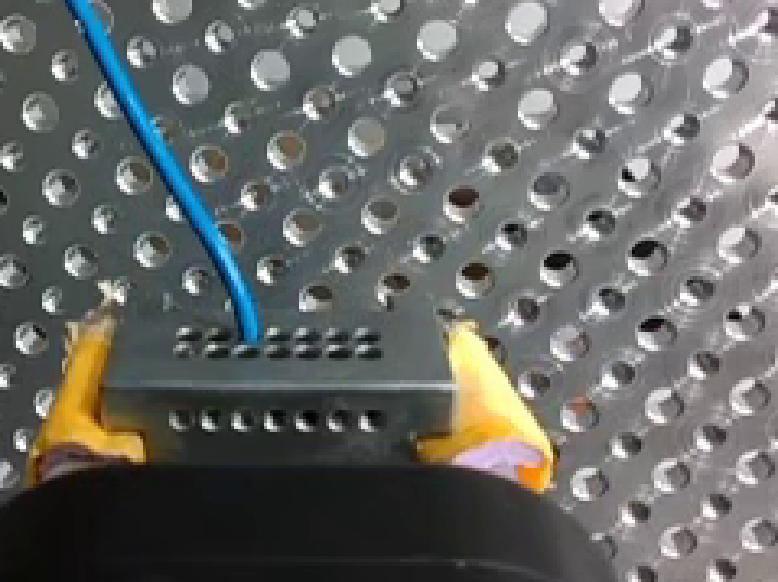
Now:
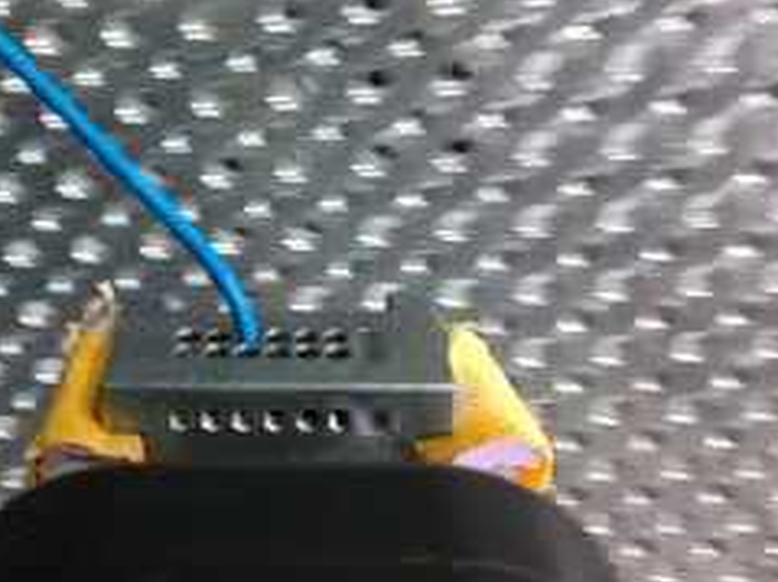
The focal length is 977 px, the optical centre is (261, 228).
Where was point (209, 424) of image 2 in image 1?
moved
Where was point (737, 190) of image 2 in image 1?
out of view
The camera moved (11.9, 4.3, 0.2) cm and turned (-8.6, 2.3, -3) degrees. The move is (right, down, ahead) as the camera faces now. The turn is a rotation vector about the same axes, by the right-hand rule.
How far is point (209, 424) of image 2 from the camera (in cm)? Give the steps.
Match in image 1: it moved, so can't triangulate
Depth ≈ 11.5 cm
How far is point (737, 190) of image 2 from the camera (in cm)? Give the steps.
Match in image 1: out of view, so can't triangulate
Depth ≈ 24.1 cm
